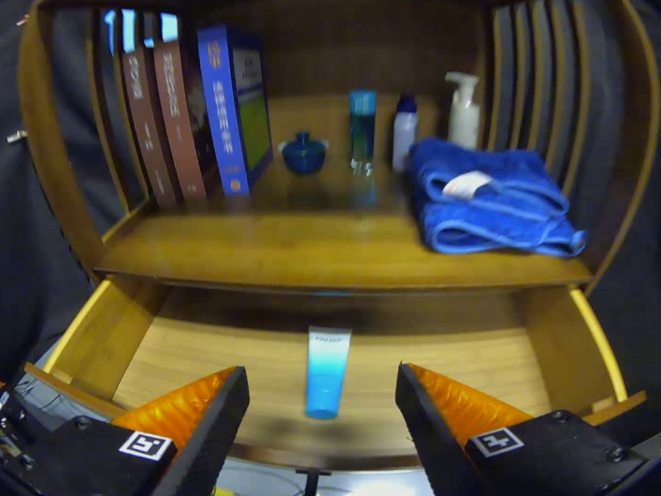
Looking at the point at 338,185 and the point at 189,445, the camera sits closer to the point at 189,445.
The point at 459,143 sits 43cm from the camera.
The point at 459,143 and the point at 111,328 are 56cm apart.
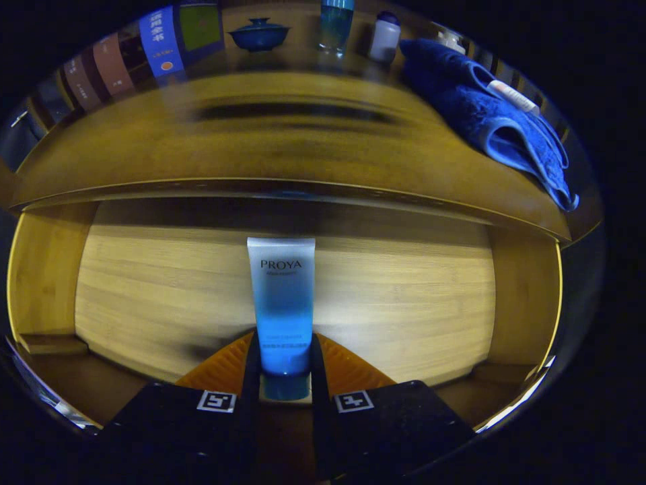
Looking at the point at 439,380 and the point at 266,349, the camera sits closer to the point at 266,349.
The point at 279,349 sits 11cm from the camera.
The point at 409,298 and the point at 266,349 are 11cm apart.
